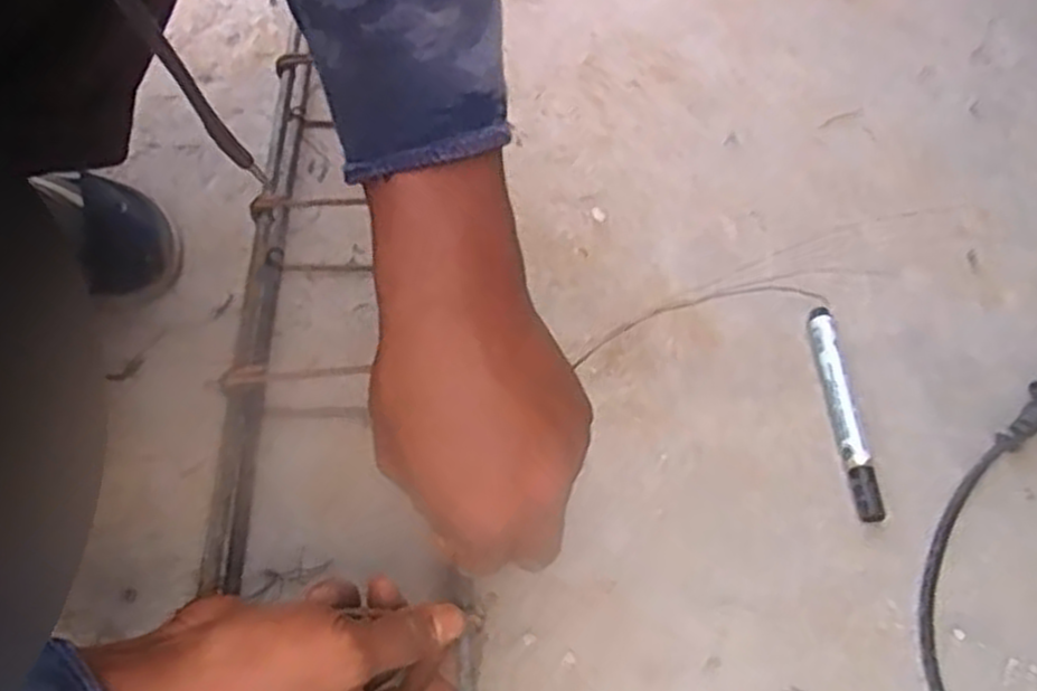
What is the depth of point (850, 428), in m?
0.542
